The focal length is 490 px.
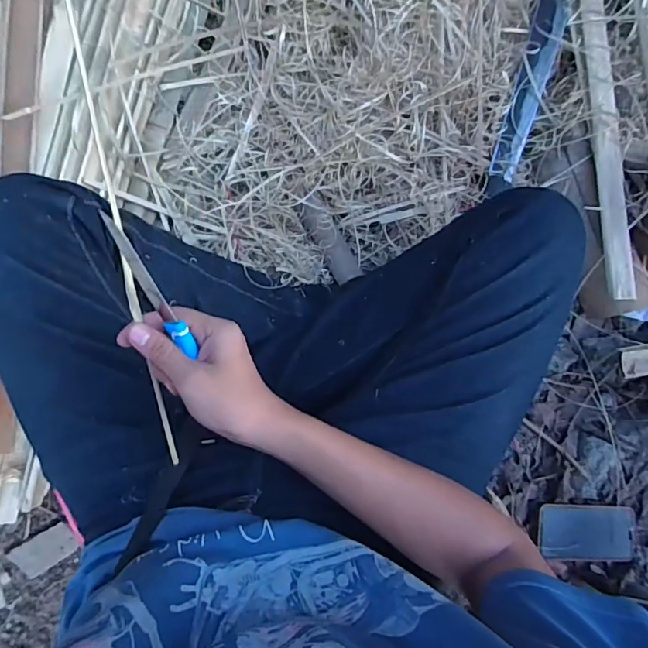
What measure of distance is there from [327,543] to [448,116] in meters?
0.54

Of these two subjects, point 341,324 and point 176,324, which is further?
point 341,324

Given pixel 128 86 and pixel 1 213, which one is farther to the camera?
pixel 128 86

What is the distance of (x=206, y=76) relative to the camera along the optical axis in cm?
63.3

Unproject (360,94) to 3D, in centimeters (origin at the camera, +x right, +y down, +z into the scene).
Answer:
(4.6, -29.2, 62.3)

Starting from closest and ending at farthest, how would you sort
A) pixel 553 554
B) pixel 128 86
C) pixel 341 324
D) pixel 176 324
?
pixel 176 324 → pixel 341 324 → pixel 128 86 → pixel 553 554

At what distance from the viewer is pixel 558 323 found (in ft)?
1.54

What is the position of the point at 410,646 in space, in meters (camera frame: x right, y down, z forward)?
(0.051, 0.189, 0.288)

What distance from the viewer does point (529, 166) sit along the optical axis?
656mm

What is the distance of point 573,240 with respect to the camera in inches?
18.32

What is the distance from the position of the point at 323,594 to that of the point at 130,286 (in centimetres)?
25.6

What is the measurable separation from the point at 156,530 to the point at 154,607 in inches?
4.84

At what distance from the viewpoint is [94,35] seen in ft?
1.93

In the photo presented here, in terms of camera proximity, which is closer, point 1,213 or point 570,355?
point 1,213

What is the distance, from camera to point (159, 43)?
2.039ft

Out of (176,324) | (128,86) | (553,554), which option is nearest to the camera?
(176,324)

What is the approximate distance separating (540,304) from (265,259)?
34.6 centimetres

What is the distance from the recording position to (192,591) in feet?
1.07

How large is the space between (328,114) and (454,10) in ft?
0.70

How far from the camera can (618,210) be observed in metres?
0.60

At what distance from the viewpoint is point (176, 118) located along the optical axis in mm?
637

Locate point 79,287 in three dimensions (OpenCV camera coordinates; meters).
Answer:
(-0.234, -0.035, 0.467)

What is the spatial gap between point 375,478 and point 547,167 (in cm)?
49.9
